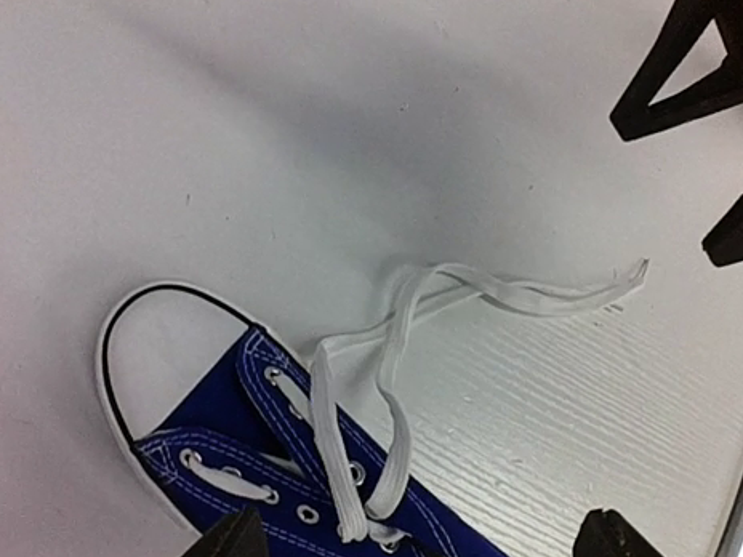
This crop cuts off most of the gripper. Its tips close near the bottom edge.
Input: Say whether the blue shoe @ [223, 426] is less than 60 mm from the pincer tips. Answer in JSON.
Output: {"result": false}
